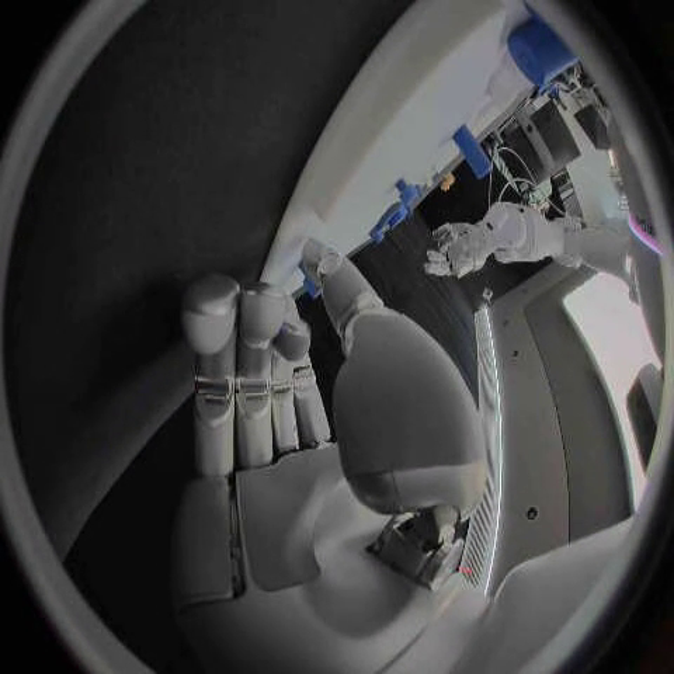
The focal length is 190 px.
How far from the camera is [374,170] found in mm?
81

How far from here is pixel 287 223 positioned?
8.8 cm

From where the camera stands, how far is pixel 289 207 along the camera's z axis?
0.08 metres

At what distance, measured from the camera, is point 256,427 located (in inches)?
3.20

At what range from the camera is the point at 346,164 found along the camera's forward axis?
2.54 inches

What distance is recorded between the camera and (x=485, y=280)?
86.63 inches
